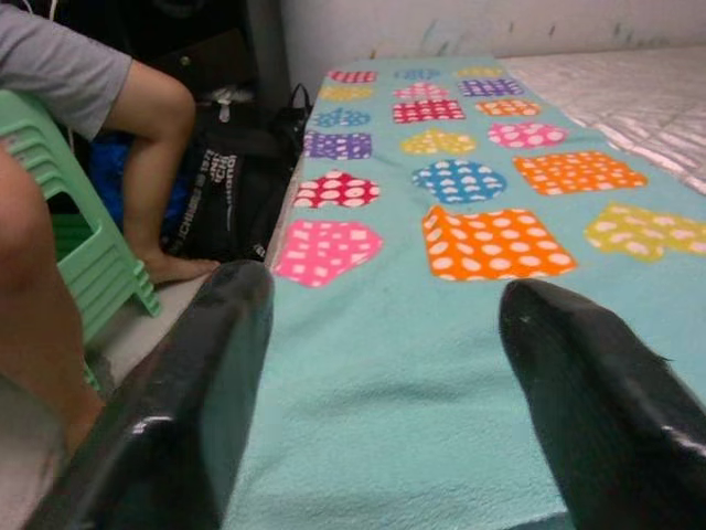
| point-to-point distance the blanket at <440, 332>–pixel <597, 102> (cm) | 76 |
| the blanket at <440, 332> depth (from camera) (cm) | 34 |
| farther item, pixel <583, 128> vs pixel <257, 159> | pixel <257, 159> |
| 3D distance between pixel <257, 159> and pixel <583, 128> (cm) | 70 |
| pixel <226, 45> depth (cm) | 100 |
| distance camera to pixel <597, 102> (cm) | 86 |
| pixel <47, 240> depth value (cm) | 53 |
